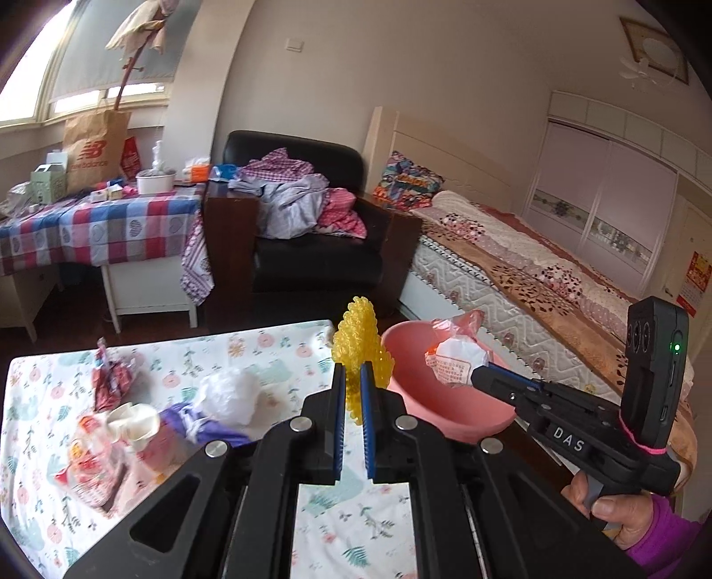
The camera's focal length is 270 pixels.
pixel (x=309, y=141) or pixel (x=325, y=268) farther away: pixel (x=309, y=141)
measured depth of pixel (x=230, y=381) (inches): 9.2
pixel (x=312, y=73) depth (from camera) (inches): 45.5
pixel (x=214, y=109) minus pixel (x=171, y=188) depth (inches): 5.8
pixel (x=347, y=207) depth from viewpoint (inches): 47.6
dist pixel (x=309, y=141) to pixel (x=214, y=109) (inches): 22.1
